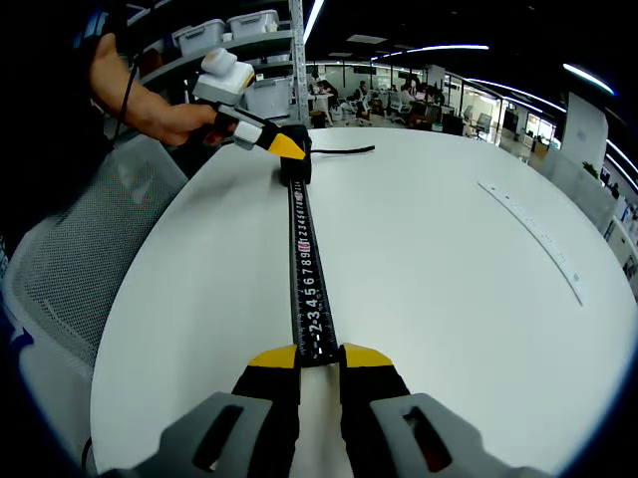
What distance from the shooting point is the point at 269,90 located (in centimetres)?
95.9

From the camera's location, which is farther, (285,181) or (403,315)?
(285,181)

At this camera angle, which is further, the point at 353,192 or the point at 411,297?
the point at 353,192

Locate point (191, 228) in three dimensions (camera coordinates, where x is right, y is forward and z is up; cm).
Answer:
(-17.3, 24.1, 2.4)

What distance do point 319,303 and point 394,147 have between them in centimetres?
44.0

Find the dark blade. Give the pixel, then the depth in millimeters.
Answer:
[304, 278], 159 millimeters

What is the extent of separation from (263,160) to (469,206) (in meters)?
0.39

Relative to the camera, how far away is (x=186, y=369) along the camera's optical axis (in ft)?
0.37

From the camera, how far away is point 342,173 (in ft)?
1.07

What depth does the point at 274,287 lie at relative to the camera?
6.67 inches

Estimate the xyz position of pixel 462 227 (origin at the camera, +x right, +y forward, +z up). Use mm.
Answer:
(170, 216, 23)

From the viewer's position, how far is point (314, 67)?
4.17 meters

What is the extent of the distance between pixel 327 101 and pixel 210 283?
4.64 metres

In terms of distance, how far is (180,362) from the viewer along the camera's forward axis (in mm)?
115

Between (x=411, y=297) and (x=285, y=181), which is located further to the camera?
(x=285, y=181)

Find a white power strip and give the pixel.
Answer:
[533, 233]

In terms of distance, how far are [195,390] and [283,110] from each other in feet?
4.47

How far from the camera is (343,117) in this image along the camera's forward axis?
4.08 metres

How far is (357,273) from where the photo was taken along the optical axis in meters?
0.18
